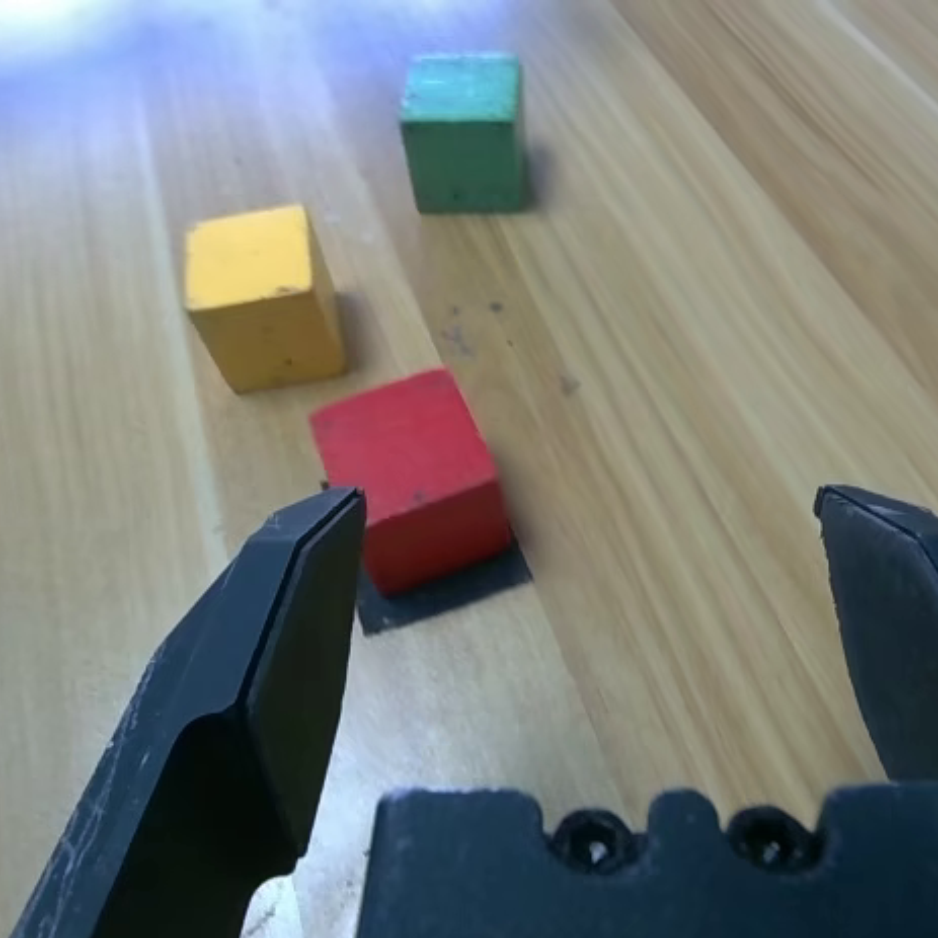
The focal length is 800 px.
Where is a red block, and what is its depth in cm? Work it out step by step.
Position in the image: (404, 440)
Edge pixels: (377, 388), (452, 569)
Span in pixels = √((452 − 377)² + (569 − 388)²) = 196 px
Real span ≈ 5.1 cm
Distance = focal length × real span ÷ span in pixels = 800 × 5.1 ÷ 196 = 20.8 cm
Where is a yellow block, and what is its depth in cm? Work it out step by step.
Position in the image: (260, 292)
Edge pixels: (244, 213), (275, 386)
Span in pixels = √((275 − 244)² + (386 − 213)²) = 176 px
Real span ≈ 5.3 cm
Distance = focal length × real span ÷ span in pixels = 800 × 5.3 ÷ 176 = 24.1 cm
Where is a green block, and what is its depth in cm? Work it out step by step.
Position in the image: (462, 102)
Edge pixels: (459, 56), (467, 211)
Span in pixels = √((467 − 459)² + (211 − 56)²) = 155 px
Real span ≈ 5.1 cm
Distance = focal length × real span ÷ span in pixels = 800 × 5.1 ÷ 155 = 26.3 cm
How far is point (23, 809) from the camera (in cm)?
19.4
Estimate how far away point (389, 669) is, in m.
0.21
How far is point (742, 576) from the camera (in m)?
0.21
